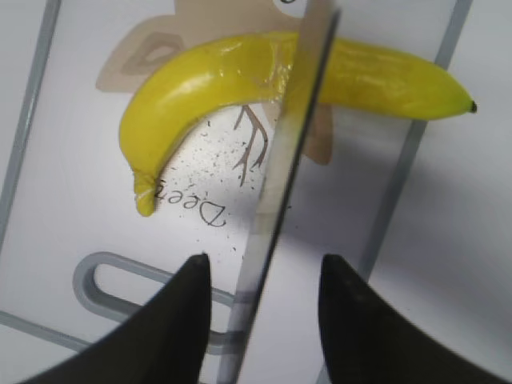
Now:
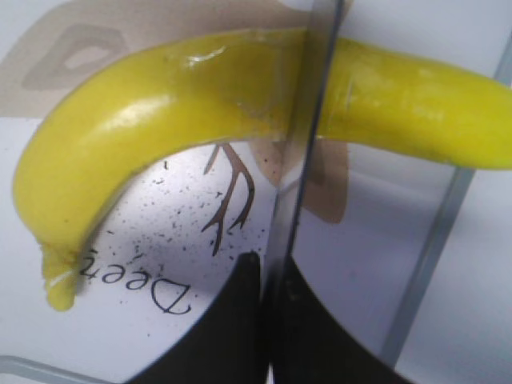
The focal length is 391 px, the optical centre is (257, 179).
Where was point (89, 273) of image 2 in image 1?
[160, 196]
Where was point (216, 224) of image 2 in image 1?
[242, 164]
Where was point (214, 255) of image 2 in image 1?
[240, 186]
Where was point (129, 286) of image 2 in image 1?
[185, 206]
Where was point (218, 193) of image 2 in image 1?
[243, 142]
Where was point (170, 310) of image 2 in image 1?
[211, 223]
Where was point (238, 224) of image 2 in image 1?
[257, 164]
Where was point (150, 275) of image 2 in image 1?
[198, 198]
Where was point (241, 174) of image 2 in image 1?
[258, 129]
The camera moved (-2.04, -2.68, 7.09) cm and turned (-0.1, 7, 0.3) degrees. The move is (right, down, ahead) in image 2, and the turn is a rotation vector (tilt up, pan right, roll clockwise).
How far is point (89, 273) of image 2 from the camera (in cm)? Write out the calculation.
Same point in image 1: (160, 196)
Lens distortion: small
With the camera's turn undone = (160, 196) rotated by (0.1, -7, -0.3) degrees = (108, 197)
Disparity in y = 197 − 273 = -76 px
Pixels from centre = 197 − 179 = 18 px
Depth = (focal length × move down − pixels from centre × move ahead) ÷ disparity = (391 × (-2.68) − 18 × 7.09) ÷ (-76) = (-1047.88 − 127.62) ÷ (-76) = -1175.5 ÷ (-76) = 15.5 cm
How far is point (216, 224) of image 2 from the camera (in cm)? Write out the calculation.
Same point in image 1: (242, 164)
Lens distortion: small
With the camera's turn undone = (242, 164) rotated by (0.1, -7, -0.3) degrees = (194, 163)
Disparity in y = 163 − 224 = -61 px
Pixels from centre = 163 − 179 = -16 px
Depth = (focal length × move down − pixels from centre × move ahead) ÷ disparity = (391 × (-2.68) − (-16) × 7.09) ÷ (-61) = (-1047.88 − (-113.44)) ÷ (-61) = -934.44 ÷ (-61) = 15.3 cm
